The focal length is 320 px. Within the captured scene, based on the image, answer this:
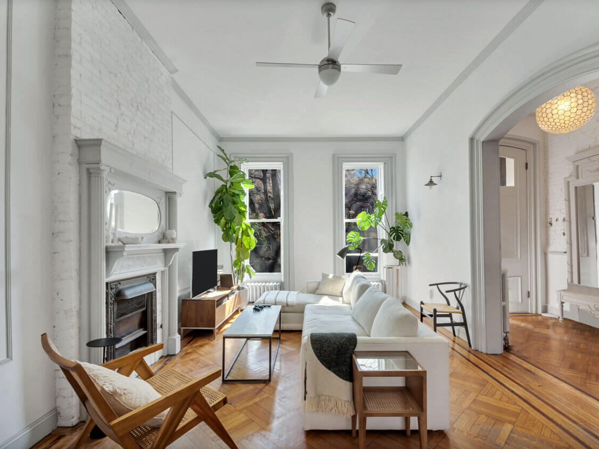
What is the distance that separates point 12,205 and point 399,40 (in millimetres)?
3574

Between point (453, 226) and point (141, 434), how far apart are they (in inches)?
158

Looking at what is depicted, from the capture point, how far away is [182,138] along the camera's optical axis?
14.9ft

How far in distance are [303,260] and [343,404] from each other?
4421 millimetres

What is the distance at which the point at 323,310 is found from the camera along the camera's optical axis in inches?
160

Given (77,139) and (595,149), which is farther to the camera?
(595,149)

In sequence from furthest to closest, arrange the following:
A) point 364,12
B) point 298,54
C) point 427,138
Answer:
point 427,138
point 298,54
point 364,12

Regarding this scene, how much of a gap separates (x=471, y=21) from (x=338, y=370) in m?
3.31

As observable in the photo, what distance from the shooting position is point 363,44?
3.36 m

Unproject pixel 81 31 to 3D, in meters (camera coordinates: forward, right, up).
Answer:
(2.43, -1.64, 1.46)

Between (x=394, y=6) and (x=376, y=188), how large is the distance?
4.24 m

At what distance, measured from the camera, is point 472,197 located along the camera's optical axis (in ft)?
12.2

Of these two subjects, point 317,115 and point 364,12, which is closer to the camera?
point 364,12

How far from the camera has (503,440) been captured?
6.68ft

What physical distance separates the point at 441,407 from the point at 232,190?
14.5 feet

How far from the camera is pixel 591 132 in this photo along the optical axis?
4.29m

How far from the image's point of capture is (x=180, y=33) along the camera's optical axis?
318 centimetres

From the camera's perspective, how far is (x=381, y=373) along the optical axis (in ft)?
6.20

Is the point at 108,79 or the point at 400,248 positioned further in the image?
the point at 400,248

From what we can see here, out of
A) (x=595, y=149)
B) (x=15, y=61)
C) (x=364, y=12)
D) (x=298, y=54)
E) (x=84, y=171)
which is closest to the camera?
(x=15, y=61)

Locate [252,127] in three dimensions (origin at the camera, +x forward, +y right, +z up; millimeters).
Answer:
(5976, -871, 1816)

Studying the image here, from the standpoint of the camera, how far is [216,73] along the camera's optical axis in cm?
396

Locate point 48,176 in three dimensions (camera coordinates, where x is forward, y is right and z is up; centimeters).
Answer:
(228, -177, 34)
